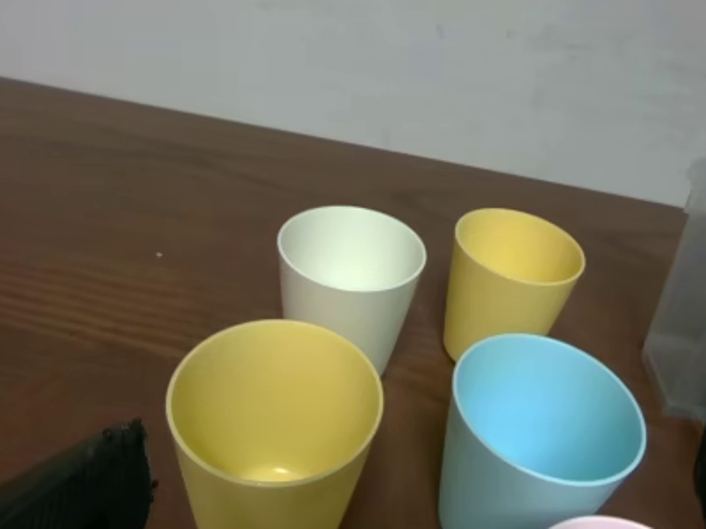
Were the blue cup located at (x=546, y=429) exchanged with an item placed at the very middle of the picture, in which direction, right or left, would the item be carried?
right
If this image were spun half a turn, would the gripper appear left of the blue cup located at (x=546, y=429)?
no
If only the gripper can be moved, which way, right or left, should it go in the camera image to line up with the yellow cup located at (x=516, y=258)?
right
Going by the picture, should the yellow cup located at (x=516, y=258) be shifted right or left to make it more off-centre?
right
